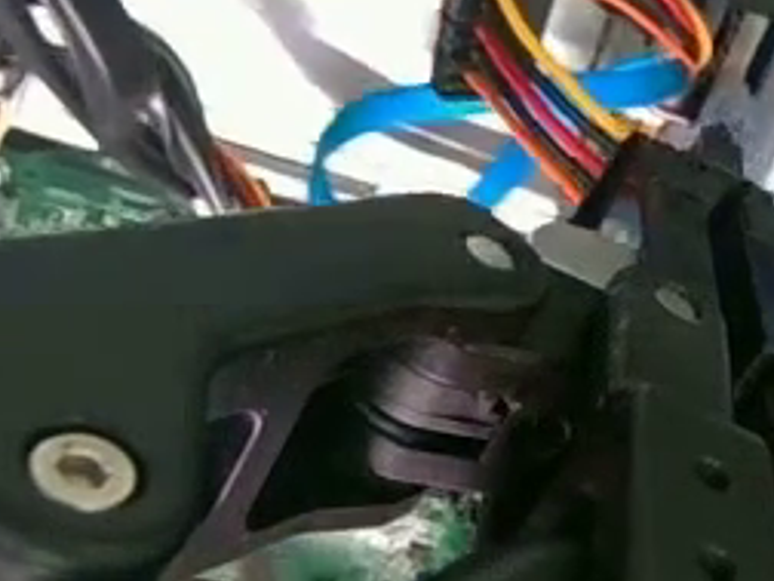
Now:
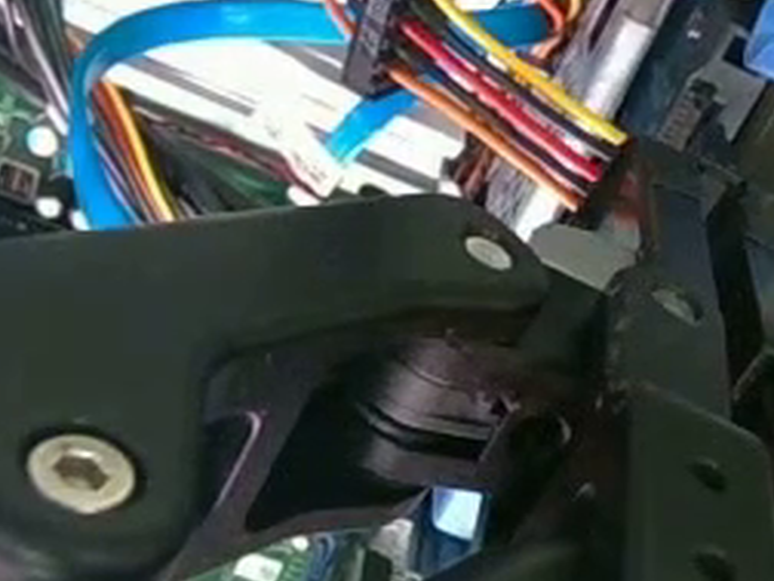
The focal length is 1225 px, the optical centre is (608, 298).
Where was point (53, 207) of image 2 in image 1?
hidden
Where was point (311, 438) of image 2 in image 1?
on the gripper
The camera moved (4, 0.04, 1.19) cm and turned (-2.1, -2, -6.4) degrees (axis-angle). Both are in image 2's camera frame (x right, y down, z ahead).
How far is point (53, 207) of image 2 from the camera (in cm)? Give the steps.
Match in image 1: hidden, so can't triangulate
Estimated depth ≈ 31.4 cm
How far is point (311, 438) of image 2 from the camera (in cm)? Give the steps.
Match in image 1: it moves with the camera, so can't triangulate
Estimated depth ≈ 10.8 cm
